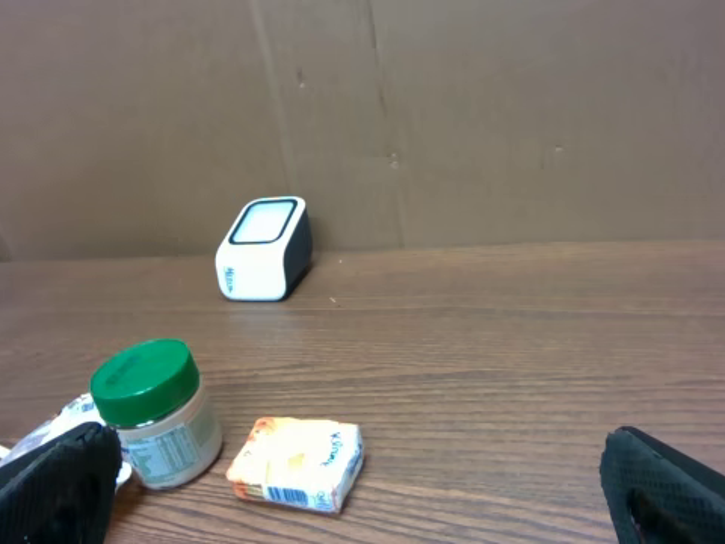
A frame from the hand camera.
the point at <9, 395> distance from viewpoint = 48.3 cm
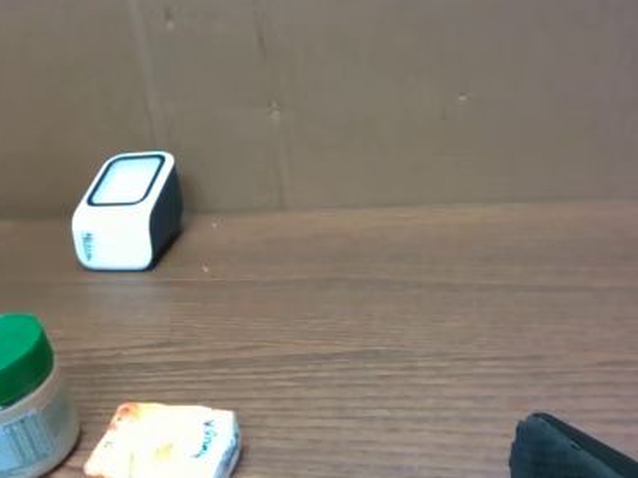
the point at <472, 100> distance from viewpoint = 57.5 cm
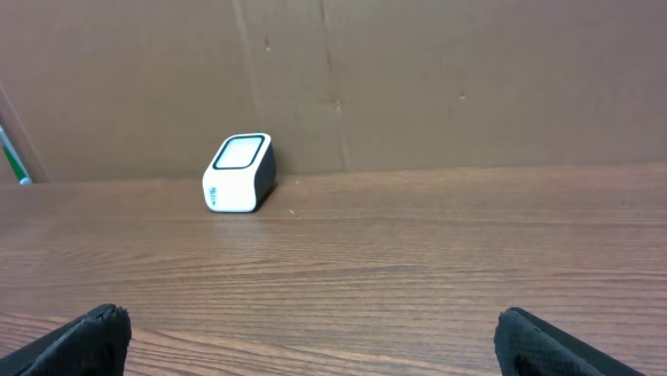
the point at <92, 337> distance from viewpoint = 7.5 cm
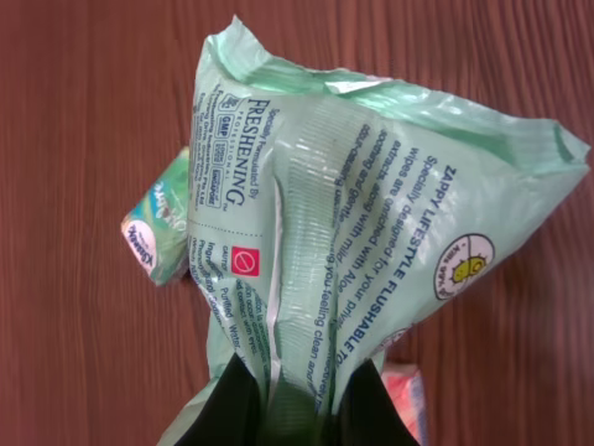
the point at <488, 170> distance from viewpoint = 6.6 cm
